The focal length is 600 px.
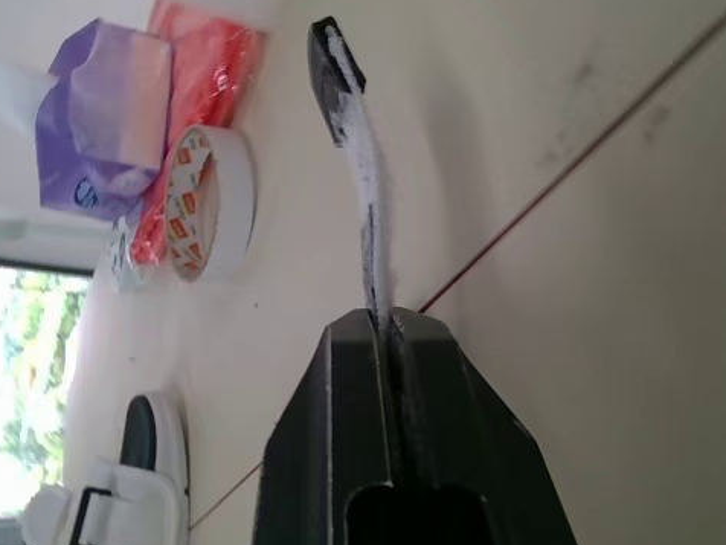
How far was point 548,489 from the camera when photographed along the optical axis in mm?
65

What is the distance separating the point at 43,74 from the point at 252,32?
13.5 centimetres

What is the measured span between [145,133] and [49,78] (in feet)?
0.208

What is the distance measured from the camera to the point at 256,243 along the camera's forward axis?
299mm

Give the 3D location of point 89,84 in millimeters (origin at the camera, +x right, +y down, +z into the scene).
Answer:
(-166, -114, 354)

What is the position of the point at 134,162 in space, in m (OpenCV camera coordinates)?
(-0.139, -0.067, 0.358)

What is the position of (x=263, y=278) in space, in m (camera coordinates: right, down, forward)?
(-0.048, 0.003, 0.283)

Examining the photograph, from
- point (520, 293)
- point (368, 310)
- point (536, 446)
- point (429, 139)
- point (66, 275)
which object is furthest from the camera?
point (66, 275)

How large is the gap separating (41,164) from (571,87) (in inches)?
14.75

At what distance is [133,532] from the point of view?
0.985 feet

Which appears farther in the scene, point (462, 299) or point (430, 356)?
point (462, 299)

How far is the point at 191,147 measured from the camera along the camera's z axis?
1.106 ft

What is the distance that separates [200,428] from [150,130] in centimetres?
18.3

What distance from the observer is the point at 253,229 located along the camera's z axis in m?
0.307

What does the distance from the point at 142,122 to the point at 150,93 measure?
1.9 cm

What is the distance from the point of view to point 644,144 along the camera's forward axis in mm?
119

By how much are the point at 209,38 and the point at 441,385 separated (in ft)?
1.067

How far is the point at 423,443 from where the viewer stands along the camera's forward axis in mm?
65

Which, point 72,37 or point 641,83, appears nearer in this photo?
point 641,83

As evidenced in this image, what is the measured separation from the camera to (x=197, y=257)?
333 mm

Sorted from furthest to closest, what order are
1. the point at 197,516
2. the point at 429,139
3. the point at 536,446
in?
the point at 197,516 > the point at 429,139 > the point at 536,446

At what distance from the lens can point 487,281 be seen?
15.2 centimetres
